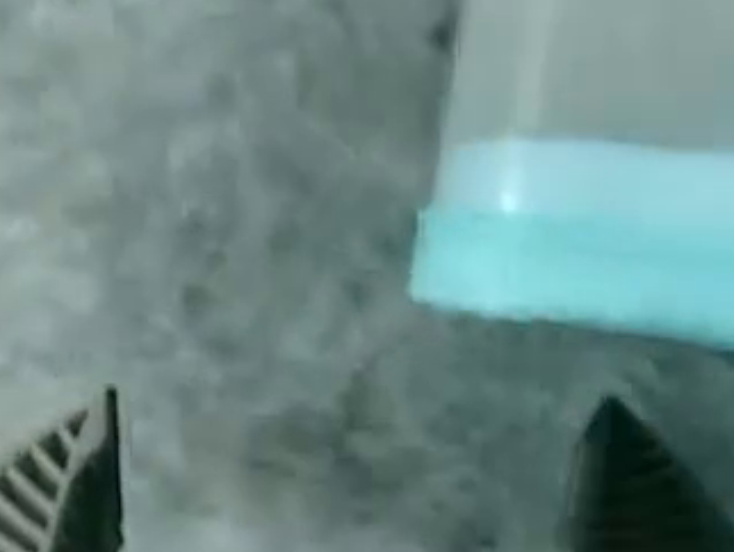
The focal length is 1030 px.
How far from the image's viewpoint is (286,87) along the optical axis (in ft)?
0.490

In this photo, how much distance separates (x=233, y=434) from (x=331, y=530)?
20mm

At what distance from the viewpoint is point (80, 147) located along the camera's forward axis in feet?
0.496

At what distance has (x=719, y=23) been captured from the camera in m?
0.136

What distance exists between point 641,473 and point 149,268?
74 mm

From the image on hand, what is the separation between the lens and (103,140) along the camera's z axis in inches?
5.94

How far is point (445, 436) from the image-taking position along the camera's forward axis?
15.0 centimetres

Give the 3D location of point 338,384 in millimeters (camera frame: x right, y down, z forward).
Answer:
(-4, 16, 150)

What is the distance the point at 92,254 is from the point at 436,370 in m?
0.054

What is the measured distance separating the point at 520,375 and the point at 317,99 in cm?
4.9

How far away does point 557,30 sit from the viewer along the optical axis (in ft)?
0.447

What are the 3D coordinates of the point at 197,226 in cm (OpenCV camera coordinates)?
(-2.5, -0.7, 15.1)

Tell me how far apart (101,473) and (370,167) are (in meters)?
0.060

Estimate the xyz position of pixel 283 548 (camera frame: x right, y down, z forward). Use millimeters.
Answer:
(-12, 40, 150)

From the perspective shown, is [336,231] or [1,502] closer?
[1,502]

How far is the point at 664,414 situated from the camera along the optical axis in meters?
0.149

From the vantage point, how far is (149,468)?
151 mm

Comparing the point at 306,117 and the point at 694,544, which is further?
the point at 306,117

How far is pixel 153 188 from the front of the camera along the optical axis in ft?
0.495

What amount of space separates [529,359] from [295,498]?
39mm
